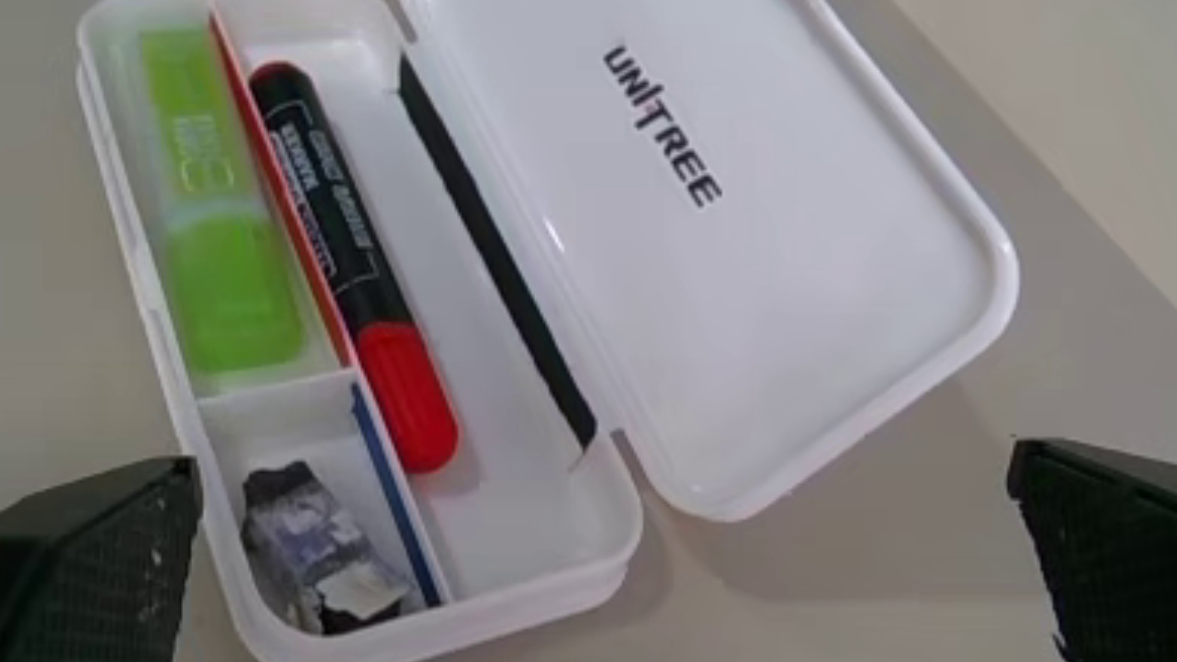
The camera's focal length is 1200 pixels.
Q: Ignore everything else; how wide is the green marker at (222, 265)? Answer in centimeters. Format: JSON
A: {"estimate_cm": 2.4}
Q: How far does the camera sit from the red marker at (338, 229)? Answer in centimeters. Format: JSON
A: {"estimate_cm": 28.5}
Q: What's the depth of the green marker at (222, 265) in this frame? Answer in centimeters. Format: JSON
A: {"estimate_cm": 27.7}
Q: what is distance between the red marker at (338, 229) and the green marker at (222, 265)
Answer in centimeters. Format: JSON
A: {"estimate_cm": 2.8}
